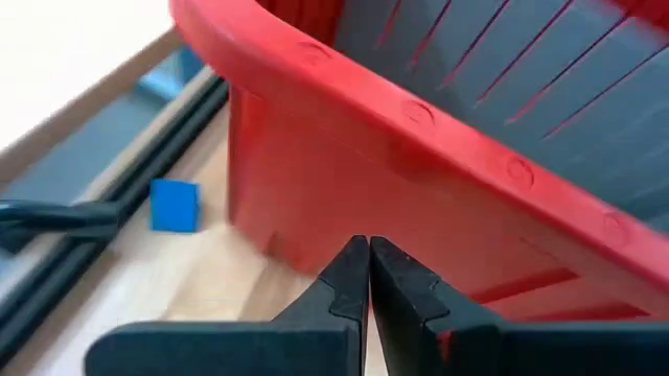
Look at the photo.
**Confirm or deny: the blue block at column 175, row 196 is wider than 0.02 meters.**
Yes.

